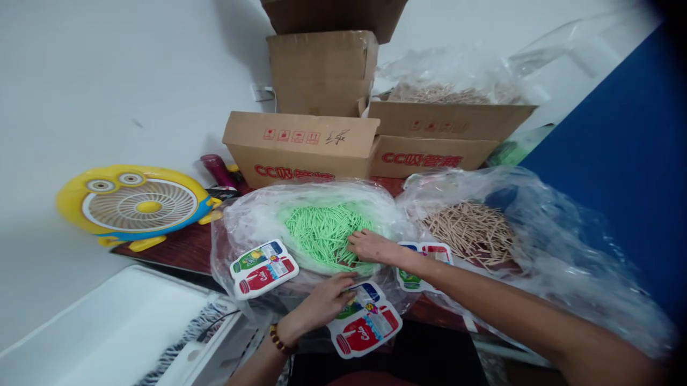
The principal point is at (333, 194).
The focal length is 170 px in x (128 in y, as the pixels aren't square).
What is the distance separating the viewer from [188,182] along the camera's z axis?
0.464 meters

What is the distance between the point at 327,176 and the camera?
531 millimetres

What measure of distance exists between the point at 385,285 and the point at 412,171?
618mm

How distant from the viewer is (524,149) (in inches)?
22.13

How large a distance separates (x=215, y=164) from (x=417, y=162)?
80.7 cm

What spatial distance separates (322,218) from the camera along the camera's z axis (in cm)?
51.4

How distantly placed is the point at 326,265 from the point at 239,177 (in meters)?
0.628

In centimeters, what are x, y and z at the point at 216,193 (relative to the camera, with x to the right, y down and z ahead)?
(-46.7, -0.6, 67.6)

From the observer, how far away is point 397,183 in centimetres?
78.3

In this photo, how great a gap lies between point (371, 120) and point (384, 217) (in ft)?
1.105

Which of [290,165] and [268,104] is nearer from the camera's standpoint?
[290,165]

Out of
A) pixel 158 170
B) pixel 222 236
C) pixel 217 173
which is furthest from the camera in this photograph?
pixel 217 173

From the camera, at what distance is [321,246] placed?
1.471 ft

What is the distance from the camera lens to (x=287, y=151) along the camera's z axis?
0.507 meters

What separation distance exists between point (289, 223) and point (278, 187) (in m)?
0.142

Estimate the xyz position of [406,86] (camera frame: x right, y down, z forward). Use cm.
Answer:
(26.6, -51.8, 61.2)

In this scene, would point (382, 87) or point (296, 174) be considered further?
point (382, 87)

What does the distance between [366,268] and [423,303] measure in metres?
0.140

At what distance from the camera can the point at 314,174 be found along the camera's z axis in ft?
1.777

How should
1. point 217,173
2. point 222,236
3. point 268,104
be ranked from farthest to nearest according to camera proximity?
1. point 268,104
2. point 217,173
3. point 222,236

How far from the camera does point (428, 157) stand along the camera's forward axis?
68.2 centimetres

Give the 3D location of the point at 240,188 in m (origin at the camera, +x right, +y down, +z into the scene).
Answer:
(-0.422, -0.033, 0.775)

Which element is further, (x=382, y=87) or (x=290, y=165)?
(x=382, y=87)
